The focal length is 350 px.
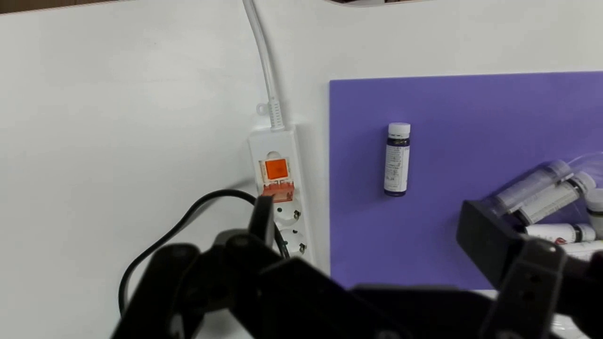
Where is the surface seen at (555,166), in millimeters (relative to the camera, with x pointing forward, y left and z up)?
(373, -272, 4)

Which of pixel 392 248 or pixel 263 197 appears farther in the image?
pixel 392 248

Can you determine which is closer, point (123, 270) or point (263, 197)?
point (263, 197)

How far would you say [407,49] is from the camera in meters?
0.357

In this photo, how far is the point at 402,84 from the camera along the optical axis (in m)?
0.366

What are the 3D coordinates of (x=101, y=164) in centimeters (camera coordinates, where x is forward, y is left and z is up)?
(41.1, 23.9, 0.8)

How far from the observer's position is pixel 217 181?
41.1cm

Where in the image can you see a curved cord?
(225, 192)

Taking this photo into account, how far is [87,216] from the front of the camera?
0.433 metres

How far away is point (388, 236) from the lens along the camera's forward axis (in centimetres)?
42.1

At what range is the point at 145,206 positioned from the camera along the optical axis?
0.426 meters

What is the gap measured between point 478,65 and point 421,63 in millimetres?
59

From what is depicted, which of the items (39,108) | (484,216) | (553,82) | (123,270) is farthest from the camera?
(123,270)

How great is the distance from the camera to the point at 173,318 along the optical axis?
0.268 ft

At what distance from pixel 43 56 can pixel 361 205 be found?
1.283 ft

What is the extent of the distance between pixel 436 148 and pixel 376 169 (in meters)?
0.069

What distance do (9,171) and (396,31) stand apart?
1.567 feet

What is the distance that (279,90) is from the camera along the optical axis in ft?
1.233

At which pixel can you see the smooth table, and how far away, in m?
(118, 117), 0.393 m
